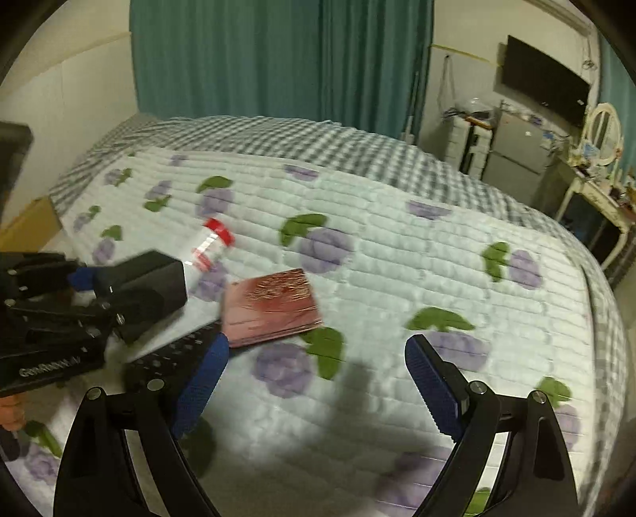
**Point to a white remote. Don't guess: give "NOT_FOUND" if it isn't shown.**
NOT_FOUND

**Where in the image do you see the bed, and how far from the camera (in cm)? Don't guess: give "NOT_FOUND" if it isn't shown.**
397,247, 20.4 cm

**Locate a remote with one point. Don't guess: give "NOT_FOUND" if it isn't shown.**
174,358

